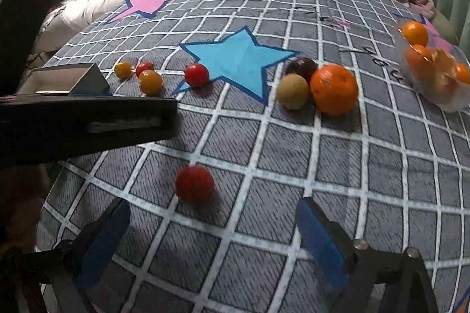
In the camera view, does sliding the tan round fruit at [292, 93] away from the red cherry tomato at [197, 76] mean moving it left or right?
Right.

If the tan round fruit at [292, 93] were moved halfway toward the red cherry tomato at [197, 76], would it then be right of the red cherry tomato at [197, 76] in the camera's view?
Yes.

